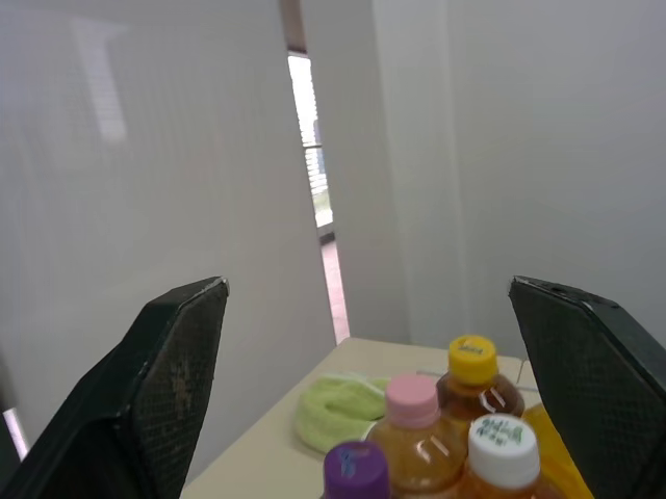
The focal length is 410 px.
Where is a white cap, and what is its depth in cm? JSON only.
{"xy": [505, 460], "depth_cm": 18.1}
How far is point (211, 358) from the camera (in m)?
0.087
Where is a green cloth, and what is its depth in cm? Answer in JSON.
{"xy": [340, 405], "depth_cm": 57.6}
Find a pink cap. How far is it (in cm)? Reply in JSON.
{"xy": [412, 408], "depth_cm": 22.4}
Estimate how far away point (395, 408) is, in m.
0.228
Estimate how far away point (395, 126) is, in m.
0.871
